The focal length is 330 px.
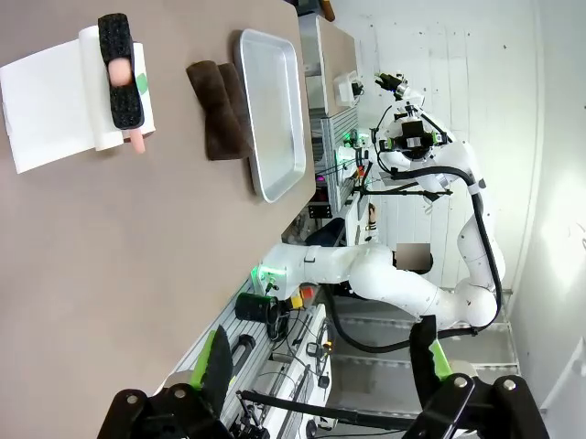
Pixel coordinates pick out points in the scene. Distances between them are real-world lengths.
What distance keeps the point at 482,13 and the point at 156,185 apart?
384.8 cm

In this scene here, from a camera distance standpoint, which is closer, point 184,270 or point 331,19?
point 184,270

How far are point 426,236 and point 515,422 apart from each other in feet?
13.35

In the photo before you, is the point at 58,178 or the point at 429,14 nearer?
the point at 58,178

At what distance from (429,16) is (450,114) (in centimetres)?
112.8

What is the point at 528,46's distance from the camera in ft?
8.48

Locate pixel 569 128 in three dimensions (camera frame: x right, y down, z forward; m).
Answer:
(2.563, -0.897, 2.233)

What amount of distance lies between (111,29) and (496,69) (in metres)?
3.85

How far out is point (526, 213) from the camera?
10.562 feet

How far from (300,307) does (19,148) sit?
1144mm

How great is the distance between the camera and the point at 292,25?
81.9 cm

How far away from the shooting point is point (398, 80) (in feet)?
6.25

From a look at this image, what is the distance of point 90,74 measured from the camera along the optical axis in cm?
21.4

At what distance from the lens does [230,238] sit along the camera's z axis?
59.3 cm

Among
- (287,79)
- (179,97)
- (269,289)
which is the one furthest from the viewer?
(269,289)

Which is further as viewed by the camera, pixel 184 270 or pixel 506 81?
pixel 506 81

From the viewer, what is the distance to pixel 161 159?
415 mm

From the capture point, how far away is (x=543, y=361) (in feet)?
7.59

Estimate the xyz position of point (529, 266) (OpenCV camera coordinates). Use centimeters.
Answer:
(270.2, 48.2, 312.1)

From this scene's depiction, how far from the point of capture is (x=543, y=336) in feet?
8.04

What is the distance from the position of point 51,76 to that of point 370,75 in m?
3.61

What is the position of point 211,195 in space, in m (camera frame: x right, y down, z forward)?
(-0.136, -0.048, 0.532)

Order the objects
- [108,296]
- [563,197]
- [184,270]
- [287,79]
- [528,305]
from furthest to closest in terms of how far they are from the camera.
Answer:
[528,305] > [563,197] > [287,79] > [184,270] > [108,296]
